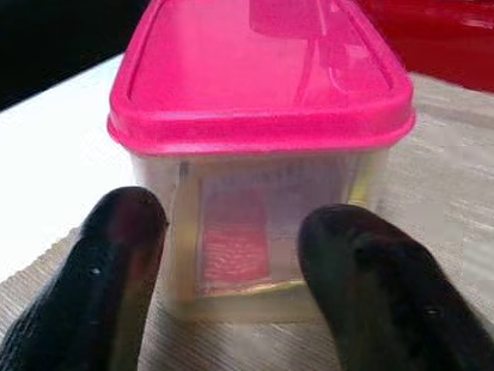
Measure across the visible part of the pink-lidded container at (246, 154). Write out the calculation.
Actual size ≈ 5.9 cm
Edge pixels: (134, 161), (392, 146)
Size in the image = √((392 - 134)² + (161 - 146)²) = 258 px
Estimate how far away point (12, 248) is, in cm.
17.2
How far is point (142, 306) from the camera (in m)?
0.09
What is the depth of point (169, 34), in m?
0.16
